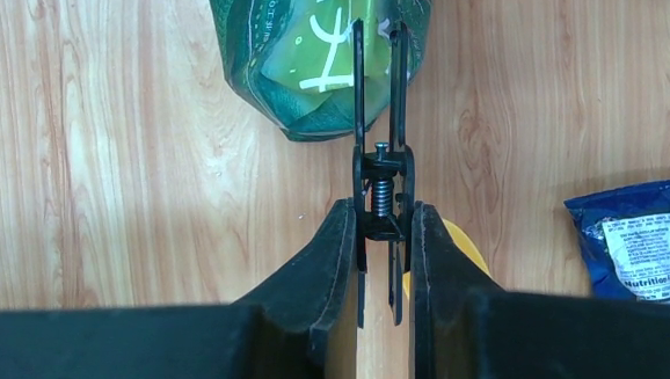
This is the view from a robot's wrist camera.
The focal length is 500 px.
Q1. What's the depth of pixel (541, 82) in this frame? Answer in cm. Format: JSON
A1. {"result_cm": 37.5}

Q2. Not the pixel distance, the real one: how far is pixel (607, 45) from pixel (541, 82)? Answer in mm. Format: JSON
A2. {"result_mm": 64}

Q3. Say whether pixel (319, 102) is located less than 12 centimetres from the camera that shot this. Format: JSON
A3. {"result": false}

